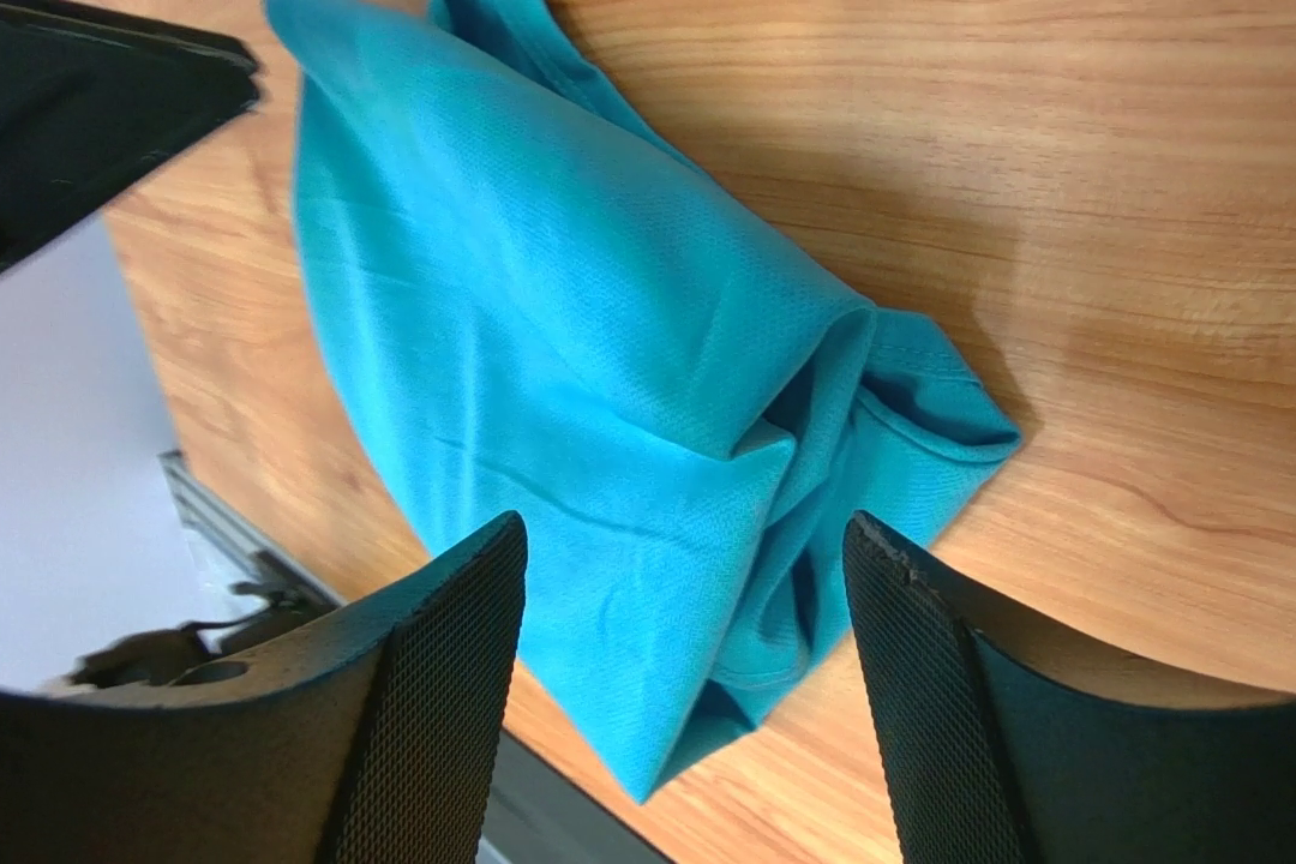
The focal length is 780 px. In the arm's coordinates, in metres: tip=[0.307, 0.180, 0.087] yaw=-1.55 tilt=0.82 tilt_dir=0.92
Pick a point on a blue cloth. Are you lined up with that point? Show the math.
Blue cloth: at (613, 370)
Going straight down, the gripper lands at: (777, 466)
Gap right in the image ~ -0.030 m
Gap up in the image ~ 0.022 m
Image right, in the arm's axes = (cos(yaw), sin(yaw)) = (cos(-1.55), sin(-1.55)) = (0.021, -1.000)
Image up, in the arm's axes = (-sin(yaw), cos(yaw)) = (1.000, 0.021)
Move = gap right * image right + gap up * image up = -0.030 * (0.021, -1.000) + 0.022 * (1.000, 0.021) = (0.021, 0.030) m
Target = tip + move = (0.307, 0.180) + (0.021, 0.030) = (0.328, 0.210) m
Length of the move = sqrt(0.021**2 + 0.030**2) = 0.037 m
Lined up (within 0.02 m)? 0.037 >= 0.02, so no
